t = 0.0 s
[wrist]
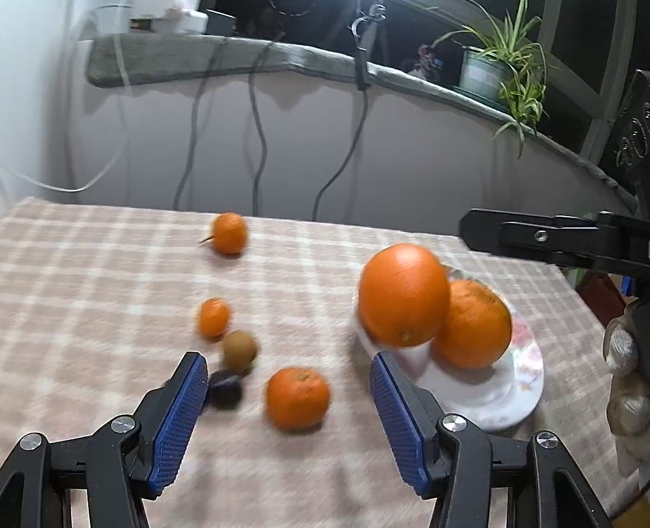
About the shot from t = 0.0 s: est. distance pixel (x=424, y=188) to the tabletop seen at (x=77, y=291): 57.7 cm
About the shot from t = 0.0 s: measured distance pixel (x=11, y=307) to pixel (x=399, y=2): 141.7 cm
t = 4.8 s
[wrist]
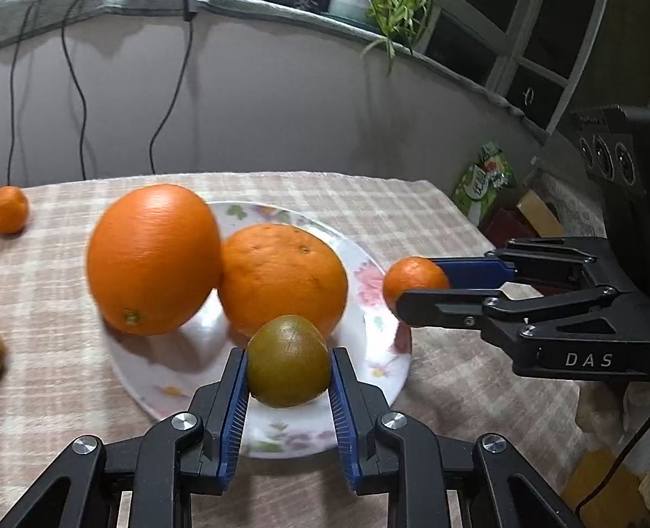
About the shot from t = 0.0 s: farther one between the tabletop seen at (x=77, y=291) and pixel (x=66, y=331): the tabletop seen at (x=77, y=291)
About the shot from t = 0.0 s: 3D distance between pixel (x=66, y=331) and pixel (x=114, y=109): 38.3 cm
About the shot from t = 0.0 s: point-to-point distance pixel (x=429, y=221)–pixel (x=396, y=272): 49.4 cm
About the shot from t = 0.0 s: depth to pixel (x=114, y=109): 39.7 cm
